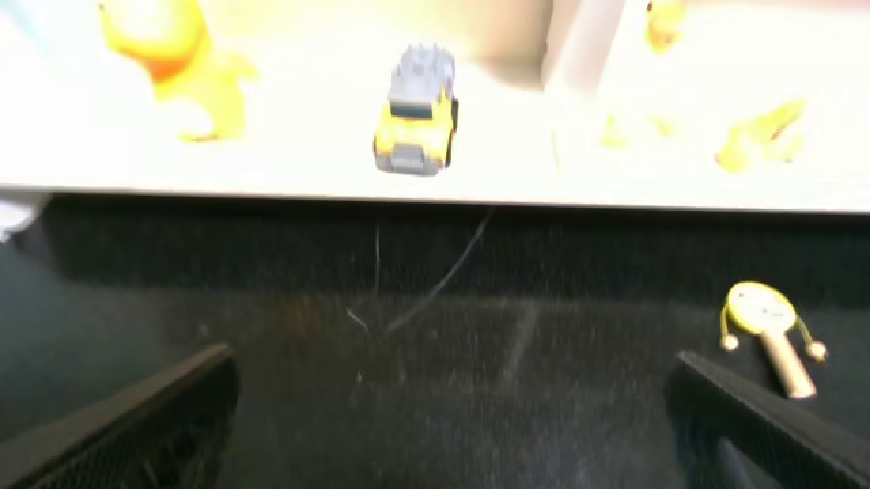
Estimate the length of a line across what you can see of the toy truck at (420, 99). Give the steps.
Physical span ≈ 9.8 cm
Endpoints: (408, 173), (429, 47)
Apparent span = sqrt((429 - 408)^2 + (173 - 47)^2) = 128 px
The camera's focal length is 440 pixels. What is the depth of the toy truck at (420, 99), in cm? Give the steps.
Distance = focal length * physical span / apparent span = 440 * 9.8 / 128 = 33.7 cm
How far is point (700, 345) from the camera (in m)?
0.364
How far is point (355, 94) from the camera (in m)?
0.427
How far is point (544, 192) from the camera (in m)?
0.347
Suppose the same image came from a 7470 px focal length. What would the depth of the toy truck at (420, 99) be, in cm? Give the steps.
Distance = focal length * physical span / apparent span = 7470 * 9.8 / 128 = 571.9 cm
